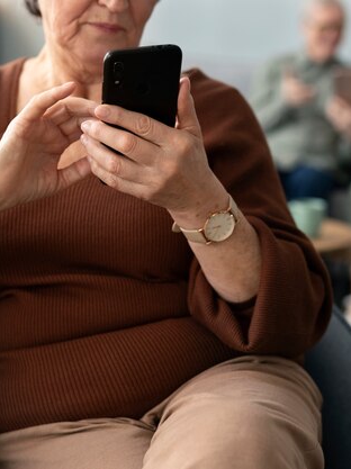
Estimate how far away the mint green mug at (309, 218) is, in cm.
273.4
